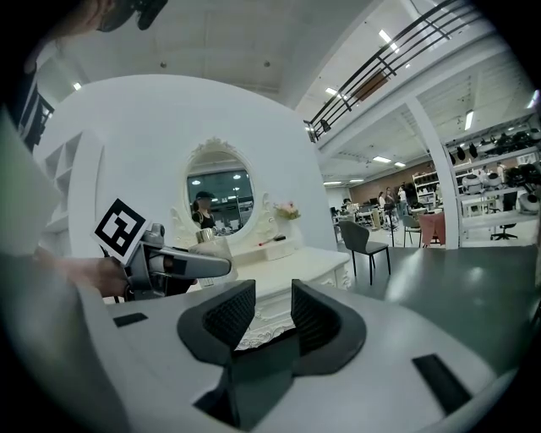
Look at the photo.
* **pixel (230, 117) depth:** 82.9 cm
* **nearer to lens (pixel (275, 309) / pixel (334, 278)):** pixel (275, 309)
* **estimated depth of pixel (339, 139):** 245.7 cm
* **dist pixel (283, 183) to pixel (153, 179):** 87.5 cm
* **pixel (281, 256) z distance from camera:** 70.6 cm
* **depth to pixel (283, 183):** 92.9 cm
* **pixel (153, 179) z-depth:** 60.2 cm
